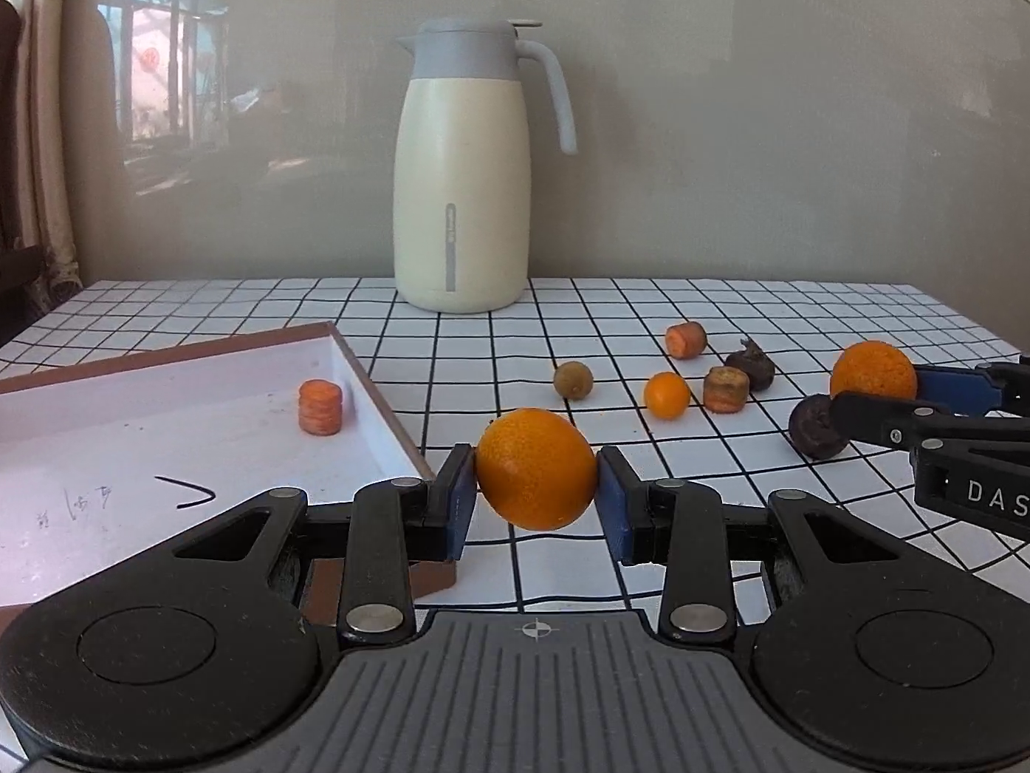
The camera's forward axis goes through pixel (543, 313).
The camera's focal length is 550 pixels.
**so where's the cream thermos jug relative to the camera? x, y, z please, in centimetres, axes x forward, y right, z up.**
(46.3, -6.6, 14.3)

